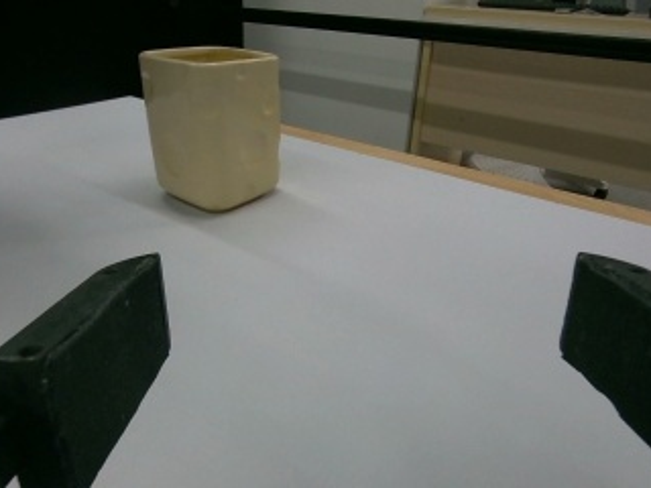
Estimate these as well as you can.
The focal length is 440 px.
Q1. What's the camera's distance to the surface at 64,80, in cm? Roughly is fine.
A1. 95 cm, roughly.

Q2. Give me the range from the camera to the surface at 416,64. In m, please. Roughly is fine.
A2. It's roughly 1.42 m from the lens.

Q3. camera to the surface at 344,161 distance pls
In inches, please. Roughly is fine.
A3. 18 in.

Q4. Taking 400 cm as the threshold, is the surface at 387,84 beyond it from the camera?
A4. No

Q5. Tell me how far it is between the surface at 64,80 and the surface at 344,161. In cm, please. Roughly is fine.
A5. Estimated: 81 cm.

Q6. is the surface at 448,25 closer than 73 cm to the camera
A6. No

